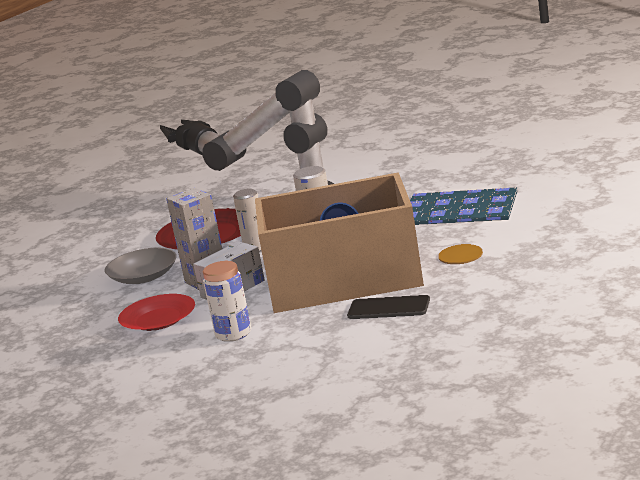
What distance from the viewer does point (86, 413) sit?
2450 mm

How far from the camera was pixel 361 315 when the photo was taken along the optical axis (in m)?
2.617

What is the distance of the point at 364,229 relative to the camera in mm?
2654

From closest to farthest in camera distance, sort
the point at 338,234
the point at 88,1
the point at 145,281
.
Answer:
the point at 338,234, the point at 145,281, the point at 88,1

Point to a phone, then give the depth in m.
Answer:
(388, 307), 2.627 m

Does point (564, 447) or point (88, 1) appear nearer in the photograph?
point (564, 447)

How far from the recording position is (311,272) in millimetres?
2679

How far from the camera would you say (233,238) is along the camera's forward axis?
3057mm

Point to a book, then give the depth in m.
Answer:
(463,206), 3.031 m

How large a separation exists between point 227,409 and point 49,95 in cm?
239.9

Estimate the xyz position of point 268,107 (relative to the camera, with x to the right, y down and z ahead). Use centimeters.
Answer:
(-11.7, -30.1, 313.7)

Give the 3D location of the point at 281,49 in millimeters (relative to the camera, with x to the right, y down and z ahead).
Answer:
(-128, -634, 4588)

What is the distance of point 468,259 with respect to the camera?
278.0 cm

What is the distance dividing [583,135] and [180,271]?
3.482 feet

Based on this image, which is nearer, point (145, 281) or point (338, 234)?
point (338, 234)

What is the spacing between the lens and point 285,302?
8.854ft

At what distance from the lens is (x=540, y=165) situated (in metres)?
3.210

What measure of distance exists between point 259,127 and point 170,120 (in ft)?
3.071

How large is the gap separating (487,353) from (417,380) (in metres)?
0.141
